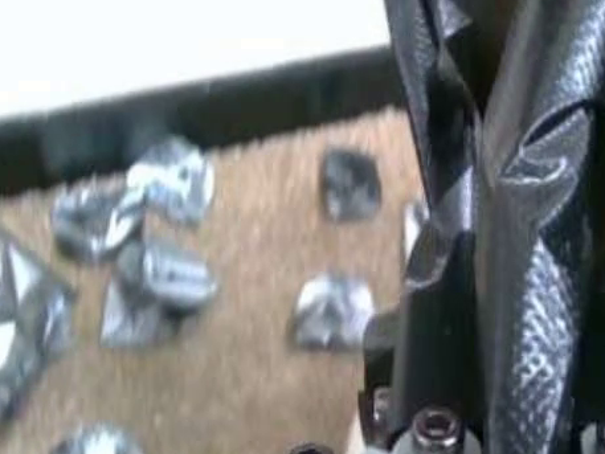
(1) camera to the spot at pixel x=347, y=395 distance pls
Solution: About 435 millimetres
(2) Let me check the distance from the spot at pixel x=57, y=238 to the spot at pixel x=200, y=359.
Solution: About 119 millimetres
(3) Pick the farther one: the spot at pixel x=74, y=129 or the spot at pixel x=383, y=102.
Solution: The spot at pixel x=383, y=102
